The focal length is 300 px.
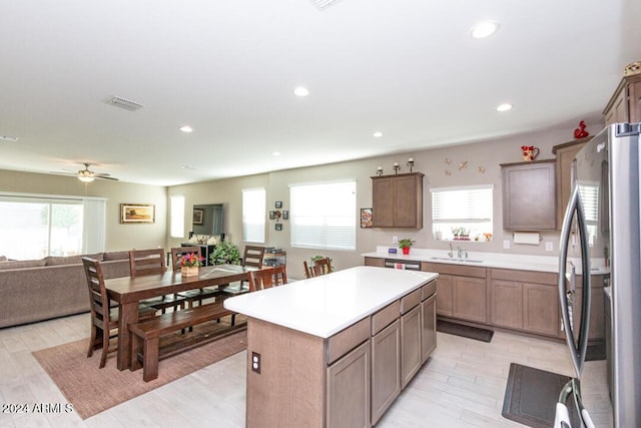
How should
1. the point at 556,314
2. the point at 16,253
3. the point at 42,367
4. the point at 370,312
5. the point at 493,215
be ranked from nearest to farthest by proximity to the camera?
the point at 370,312
the point at 42,367
the point at 556,314
the point at 493,215
the point at 16,253

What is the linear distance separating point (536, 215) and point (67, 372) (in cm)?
560

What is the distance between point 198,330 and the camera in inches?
161

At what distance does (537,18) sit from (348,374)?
2.42 m

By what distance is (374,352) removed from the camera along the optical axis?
78.7 inches

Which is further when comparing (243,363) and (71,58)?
(243,363)

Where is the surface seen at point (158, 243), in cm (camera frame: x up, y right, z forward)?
(-99, -554, 1035)

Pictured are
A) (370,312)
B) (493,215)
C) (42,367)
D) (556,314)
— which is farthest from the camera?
(493,215)

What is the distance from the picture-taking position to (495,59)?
231 cm

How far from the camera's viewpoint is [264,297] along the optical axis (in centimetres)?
215

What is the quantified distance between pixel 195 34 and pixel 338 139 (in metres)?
2.73

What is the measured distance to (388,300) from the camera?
215 cm

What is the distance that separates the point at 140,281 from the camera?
349cm

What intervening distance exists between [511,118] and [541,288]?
6.85 feet

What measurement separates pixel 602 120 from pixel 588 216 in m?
3.46

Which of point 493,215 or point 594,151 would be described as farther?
point 493,215

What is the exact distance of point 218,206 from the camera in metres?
8.44

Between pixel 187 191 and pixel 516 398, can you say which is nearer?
pixel 516 398

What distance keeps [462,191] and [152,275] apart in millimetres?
4668

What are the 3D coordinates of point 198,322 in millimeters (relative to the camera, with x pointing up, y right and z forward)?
(-1151, -1295, 3217)

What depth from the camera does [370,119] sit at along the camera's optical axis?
3650 mm

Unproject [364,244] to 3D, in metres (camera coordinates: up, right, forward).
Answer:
(-0.58, 0.84, 5.84)

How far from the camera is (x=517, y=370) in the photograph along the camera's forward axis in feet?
9.89
